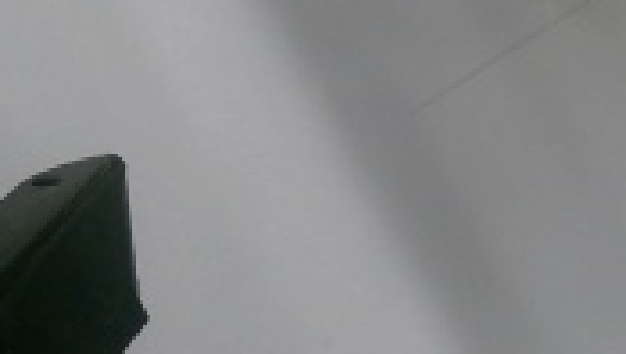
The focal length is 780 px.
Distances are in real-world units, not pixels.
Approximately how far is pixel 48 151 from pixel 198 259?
0.055m

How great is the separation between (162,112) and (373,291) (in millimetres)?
88

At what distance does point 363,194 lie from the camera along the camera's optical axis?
249mm

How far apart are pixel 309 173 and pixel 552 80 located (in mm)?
84

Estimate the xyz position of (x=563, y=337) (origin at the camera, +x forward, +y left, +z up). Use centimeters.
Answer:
(26.4, -8.7, -5.6)

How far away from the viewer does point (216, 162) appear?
24.4cm

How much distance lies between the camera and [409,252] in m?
0.254

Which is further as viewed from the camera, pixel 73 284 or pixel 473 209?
pixel 473 209

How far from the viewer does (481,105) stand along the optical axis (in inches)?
9.74

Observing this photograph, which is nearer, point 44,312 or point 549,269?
point 44,312

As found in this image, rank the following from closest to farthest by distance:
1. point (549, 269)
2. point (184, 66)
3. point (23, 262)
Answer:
point (23, 262), point (184, 66), point (549, 269)

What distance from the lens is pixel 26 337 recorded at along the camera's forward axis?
0.077 metres

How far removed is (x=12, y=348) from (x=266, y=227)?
0.575 feet

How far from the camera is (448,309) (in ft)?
0.848

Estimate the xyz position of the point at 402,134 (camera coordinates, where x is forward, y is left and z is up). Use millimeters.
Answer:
(247, -29, 14)

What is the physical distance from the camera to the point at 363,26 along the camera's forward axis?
240 millimetres

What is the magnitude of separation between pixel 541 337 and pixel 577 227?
4.1 cm

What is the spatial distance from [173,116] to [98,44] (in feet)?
0.098

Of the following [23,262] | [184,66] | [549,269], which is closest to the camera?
[23,262]

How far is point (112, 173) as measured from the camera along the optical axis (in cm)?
9.9

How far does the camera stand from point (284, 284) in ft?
0.828

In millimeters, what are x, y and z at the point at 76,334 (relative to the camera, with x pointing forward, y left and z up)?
(88, 26, -17)

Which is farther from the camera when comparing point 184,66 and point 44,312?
point 184,66
